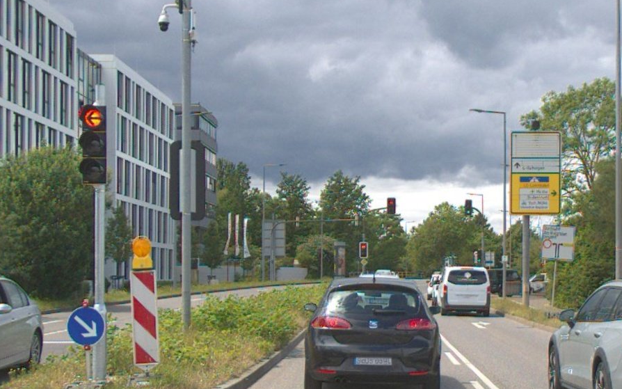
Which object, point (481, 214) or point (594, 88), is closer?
point (594, 88)

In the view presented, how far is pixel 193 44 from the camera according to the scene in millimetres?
21031

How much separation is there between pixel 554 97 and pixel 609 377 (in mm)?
57773

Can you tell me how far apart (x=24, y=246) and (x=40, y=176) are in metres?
3.00

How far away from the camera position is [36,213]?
142ft

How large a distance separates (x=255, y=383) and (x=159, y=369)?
242 centimetres

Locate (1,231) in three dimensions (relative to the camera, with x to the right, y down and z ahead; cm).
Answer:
(-952, 111, 3548)

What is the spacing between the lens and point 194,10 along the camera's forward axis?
21.1 m

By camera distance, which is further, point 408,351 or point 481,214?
point 481,214

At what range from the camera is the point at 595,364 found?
465 inches

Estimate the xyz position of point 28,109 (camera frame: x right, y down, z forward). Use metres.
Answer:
(-18.38, -5.22, 75.64)

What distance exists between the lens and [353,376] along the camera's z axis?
13170 millimetres

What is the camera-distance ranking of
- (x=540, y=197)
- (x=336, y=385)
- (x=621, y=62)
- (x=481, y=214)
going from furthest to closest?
(x=481, y=214) → (x=540, y=197) → (x=621, y=62) → (x=336, y=385)

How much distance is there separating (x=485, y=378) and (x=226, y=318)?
17.5 ft

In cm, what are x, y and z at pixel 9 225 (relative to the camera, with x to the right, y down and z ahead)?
(-949, 96, 3628)

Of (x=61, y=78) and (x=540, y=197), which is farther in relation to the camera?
(x=61, y=78)

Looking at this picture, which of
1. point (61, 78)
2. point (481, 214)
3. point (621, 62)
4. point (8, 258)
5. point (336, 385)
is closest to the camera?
point (336, 385)

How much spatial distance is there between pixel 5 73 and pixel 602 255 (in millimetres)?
37467

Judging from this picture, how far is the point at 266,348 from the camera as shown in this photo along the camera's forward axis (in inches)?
714

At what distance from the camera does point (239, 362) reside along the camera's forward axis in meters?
15.6

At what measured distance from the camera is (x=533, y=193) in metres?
48.8

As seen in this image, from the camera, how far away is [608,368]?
36.5 feet

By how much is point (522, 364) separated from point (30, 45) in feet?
203
